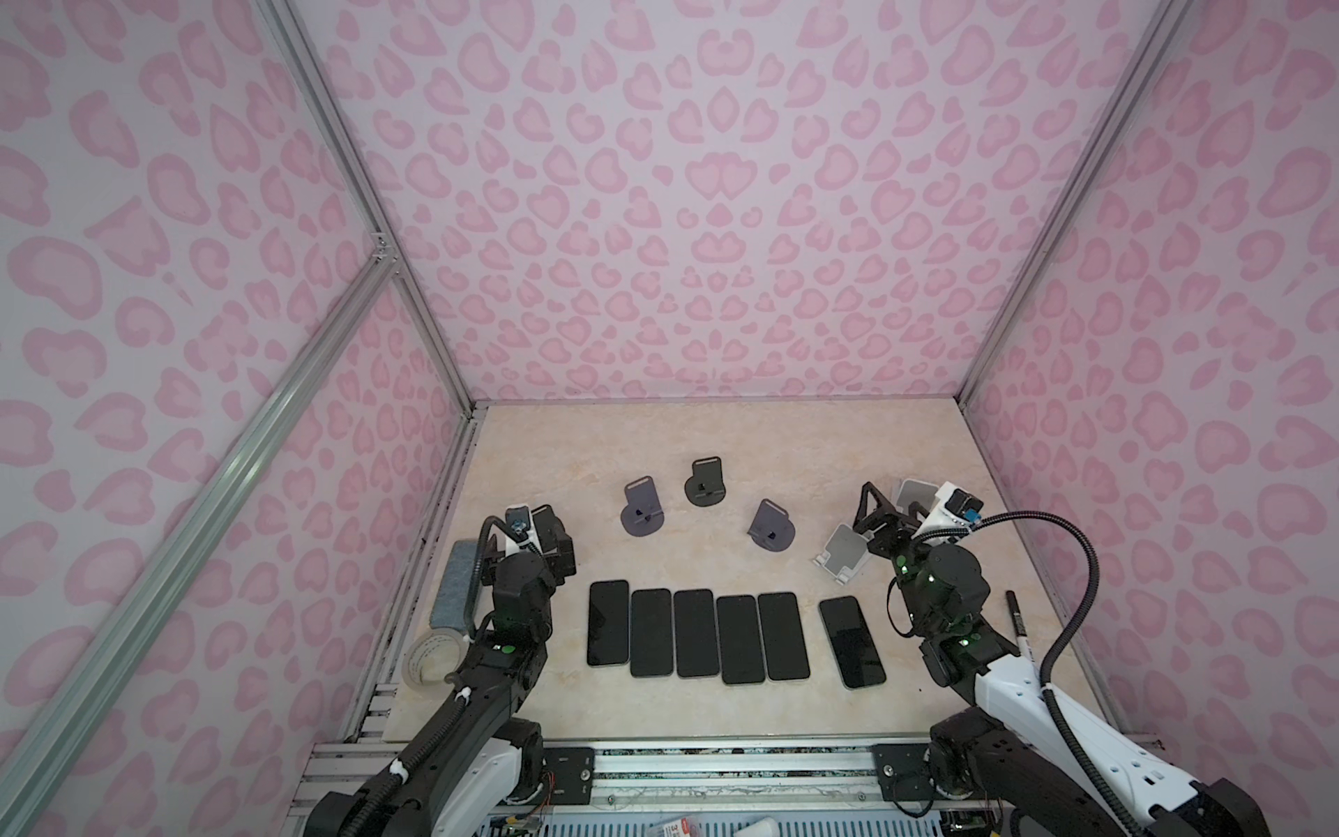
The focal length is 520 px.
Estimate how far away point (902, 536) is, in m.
0.706
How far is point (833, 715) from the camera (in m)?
0.809
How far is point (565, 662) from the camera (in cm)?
85.7
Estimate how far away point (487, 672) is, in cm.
58.9
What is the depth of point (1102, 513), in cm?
88.4
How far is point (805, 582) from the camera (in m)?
0.943
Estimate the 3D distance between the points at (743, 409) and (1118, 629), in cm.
78.5
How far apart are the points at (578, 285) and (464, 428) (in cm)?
46.1
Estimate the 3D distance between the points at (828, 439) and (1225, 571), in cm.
64.8
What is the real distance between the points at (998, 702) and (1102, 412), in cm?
58.8
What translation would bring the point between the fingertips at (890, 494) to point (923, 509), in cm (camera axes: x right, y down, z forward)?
4.8, 2.3, -0.4
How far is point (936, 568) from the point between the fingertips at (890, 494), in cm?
21.1
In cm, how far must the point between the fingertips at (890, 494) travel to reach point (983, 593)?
23.6
